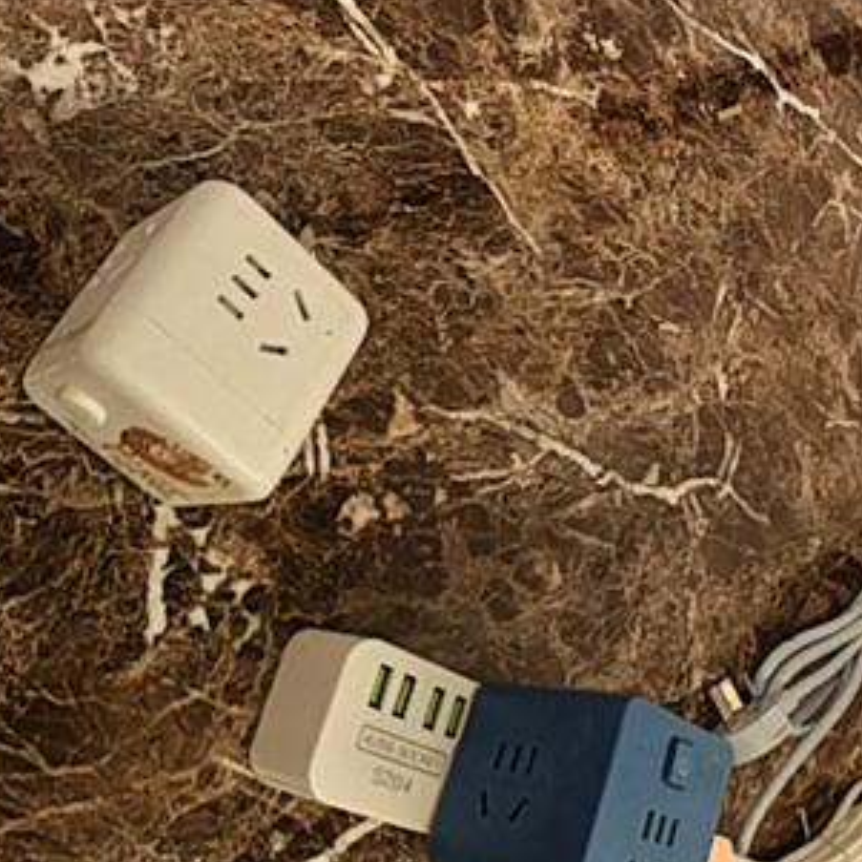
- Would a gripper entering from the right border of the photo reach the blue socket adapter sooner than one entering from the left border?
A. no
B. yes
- B.
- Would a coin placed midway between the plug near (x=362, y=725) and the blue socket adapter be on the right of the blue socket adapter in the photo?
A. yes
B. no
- B.
